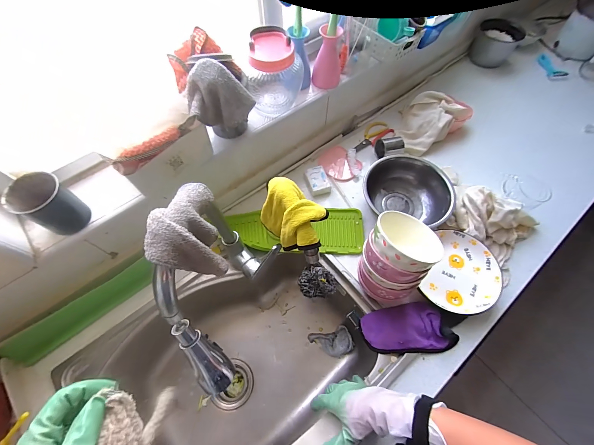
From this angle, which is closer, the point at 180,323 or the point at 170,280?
the point at 170,280

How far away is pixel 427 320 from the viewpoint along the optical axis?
21.41 inches

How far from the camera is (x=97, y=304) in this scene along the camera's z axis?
22.78 inches

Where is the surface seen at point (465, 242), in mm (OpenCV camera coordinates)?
(374, 44, 606)

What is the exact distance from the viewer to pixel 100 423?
27.3 cm

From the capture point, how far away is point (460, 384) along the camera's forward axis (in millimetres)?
1261

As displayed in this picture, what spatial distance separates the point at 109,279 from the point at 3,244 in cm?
19.0

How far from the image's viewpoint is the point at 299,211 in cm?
39.0

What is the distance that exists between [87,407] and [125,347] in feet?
1.082

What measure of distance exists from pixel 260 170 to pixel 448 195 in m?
0.445

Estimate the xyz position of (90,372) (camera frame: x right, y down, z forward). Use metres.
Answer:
(-0.393, 0.286, 0.522)

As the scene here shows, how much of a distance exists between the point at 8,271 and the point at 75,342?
0.216m

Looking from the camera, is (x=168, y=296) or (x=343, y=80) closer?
(x=168, y=296)

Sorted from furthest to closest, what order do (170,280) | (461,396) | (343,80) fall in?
(461,396)
(343,80)
(170,280)

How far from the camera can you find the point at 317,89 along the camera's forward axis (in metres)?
0.667

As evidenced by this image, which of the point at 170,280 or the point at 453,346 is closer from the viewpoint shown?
the point at 170,280

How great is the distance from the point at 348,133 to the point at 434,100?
0.829ft

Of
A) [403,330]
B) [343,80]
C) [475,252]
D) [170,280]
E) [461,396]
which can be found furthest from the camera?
[461,396]

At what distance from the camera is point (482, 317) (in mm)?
558

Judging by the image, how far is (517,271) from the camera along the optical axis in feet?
2.123

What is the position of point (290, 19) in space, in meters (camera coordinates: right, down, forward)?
(-0.015, -0.442, 0.595)

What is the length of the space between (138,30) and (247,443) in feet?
3.057

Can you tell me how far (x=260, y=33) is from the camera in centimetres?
52.7
